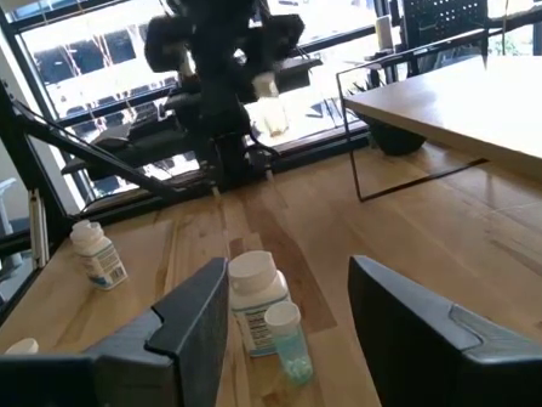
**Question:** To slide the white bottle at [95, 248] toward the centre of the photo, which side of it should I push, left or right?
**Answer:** Left.

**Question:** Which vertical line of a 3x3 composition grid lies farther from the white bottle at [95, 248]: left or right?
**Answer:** Right.

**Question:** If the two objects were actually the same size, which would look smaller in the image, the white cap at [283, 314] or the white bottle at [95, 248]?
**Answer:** The white bottle.

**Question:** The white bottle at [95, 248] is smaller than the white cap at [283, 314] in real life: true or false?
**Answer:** False.

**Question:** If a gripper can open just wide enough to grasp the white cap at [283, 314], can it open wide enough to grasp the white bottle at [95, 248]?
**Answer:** No.

